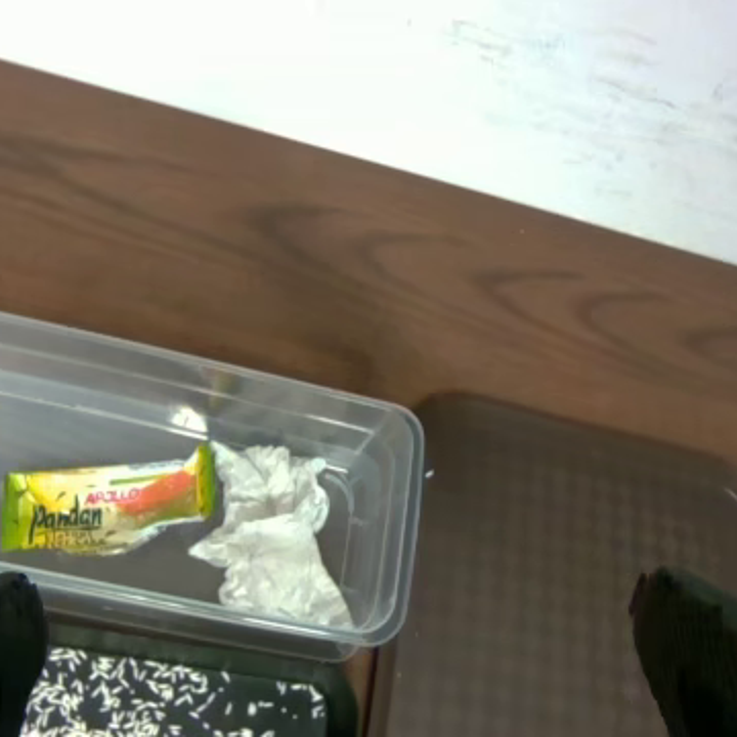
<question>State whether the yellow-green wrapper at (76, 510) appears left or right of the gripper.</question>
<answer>Left, I think.</answer>
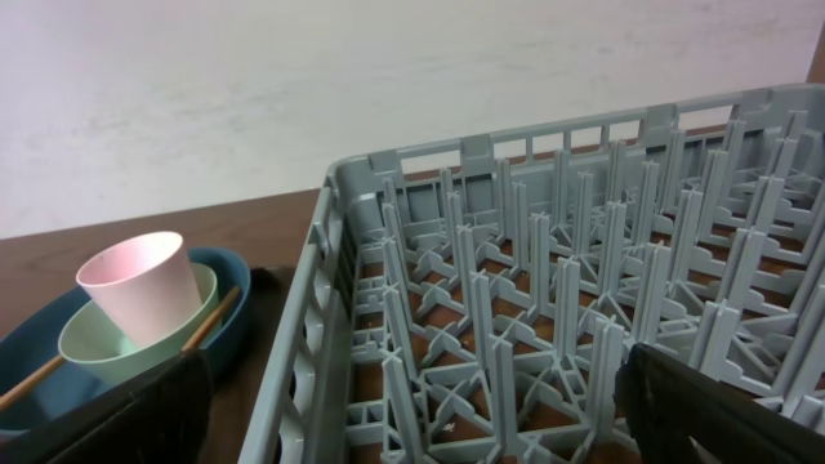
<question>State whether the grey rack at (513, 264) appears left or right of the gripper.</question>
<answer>Right, I think.</answer>
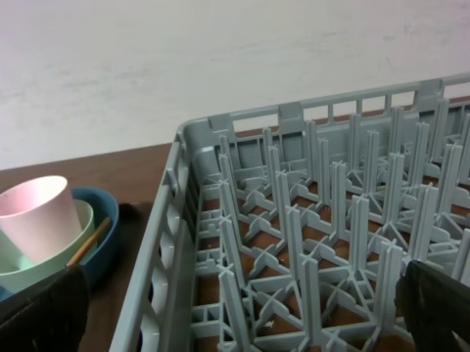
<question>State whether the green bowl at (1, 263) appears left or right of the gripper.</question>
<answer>Left, I think.</answer>
